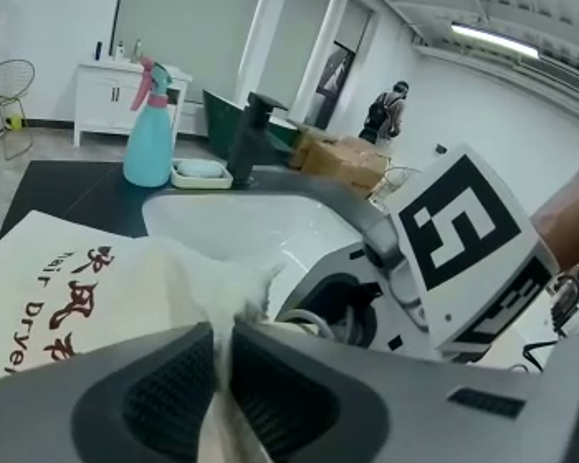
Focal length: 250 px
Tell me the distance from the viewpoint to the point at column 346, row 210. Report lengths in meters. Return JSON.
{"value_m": 0.635}

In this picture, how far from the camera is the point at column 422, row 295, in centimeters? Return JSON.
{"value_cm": 12.5}

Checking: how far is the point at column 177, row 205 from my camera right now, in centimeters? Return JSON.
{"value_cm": 37.9}

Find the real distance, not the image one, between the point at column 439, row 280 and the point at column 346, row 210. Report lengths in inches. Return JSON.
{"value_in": 20.7}

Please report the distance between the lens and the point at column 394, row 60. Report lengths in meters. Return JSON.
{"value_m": 3.675}

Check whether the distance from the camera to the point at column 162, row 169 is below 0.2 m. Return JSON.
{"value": false}

